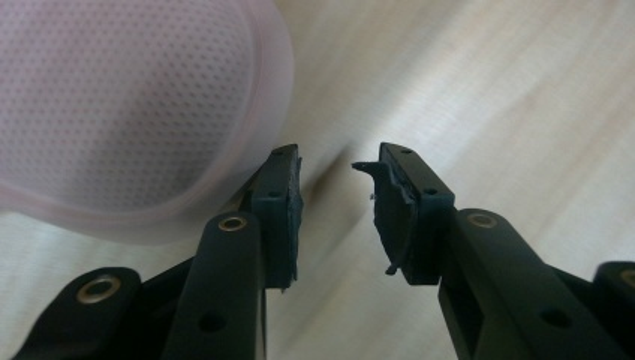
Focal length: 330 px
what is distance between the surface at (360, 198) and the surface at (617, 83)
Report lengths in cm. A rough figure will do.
12cm
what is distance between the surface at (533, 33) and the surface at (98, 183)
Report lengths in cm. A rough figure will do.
17cm
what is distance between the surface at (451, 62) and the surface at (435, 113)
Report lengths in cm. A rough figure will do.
2cm
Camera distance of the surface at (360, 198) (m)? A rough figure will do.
0.12m
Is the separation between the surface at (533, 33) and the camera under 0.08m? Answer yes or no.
no
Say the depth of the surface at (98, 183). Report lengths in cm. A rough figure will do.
10cm
